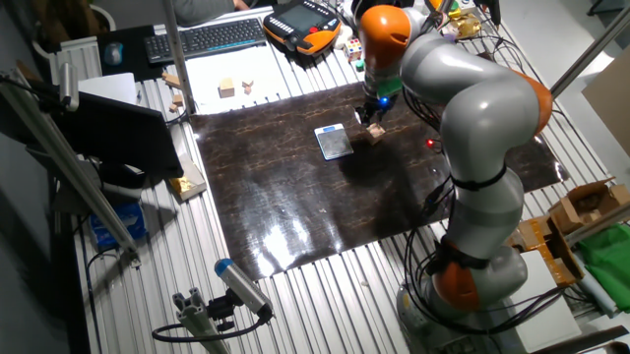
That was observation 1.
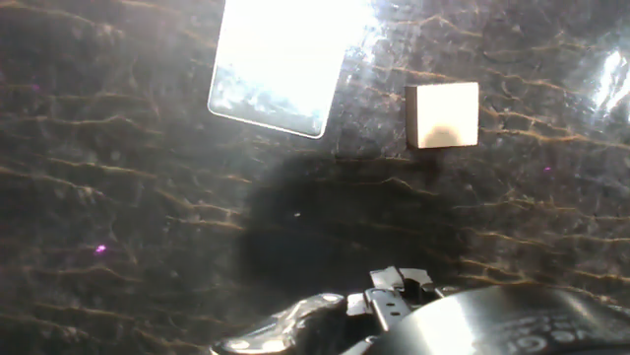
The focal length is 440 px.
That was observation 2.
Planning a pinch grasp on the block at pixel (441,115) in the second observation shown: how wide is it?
About 0.061 m.
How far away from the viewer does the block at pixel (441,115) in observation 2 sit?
About 0.362 m.
